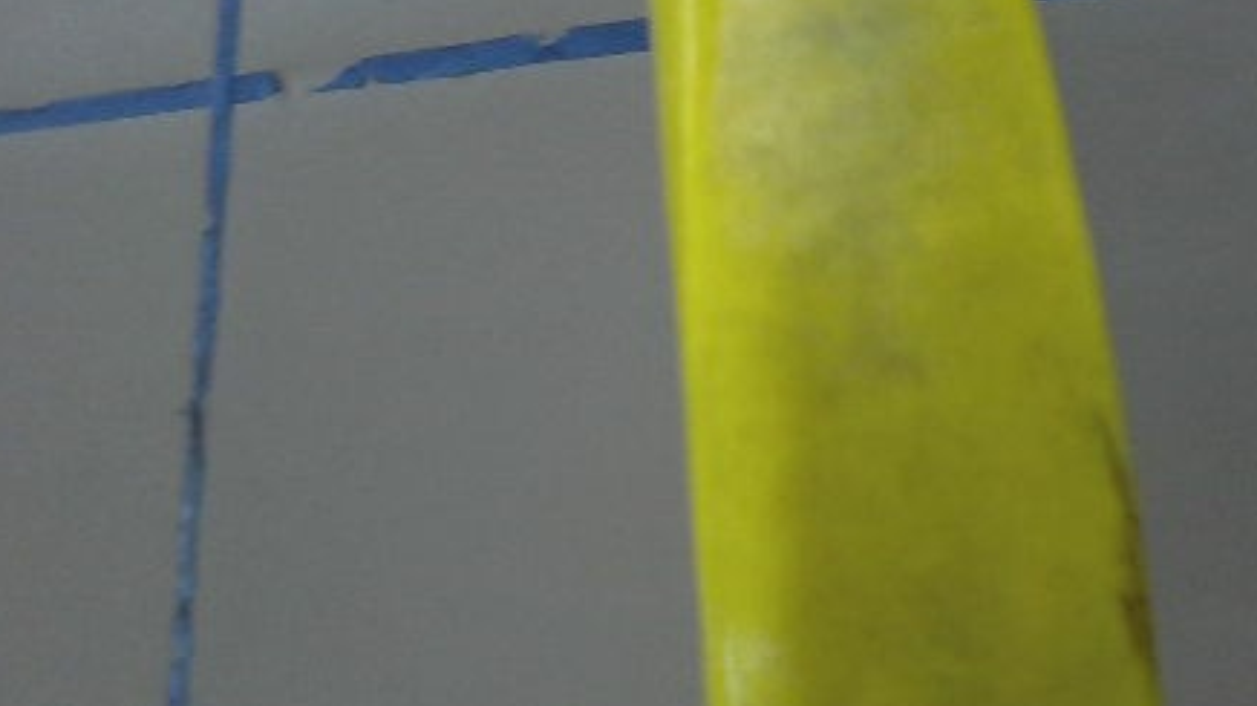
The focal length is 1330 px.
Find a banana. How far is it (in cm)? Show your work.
Position in the image: (935, 704)
Endpoints: (688, 404), (1110, 365)
Size in pixels = sqrt((1110 - 688)^2 + (404 - 365)^2) = 424 px
Physical size: about 3.9 cm
Depth = focal length * physical size / size in pixels = 1330 * 3.9 / 424 = 12.2 cm
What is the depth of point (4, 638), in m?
0.467
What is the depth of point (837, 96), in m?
0.119
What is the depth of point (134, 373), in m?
0.454
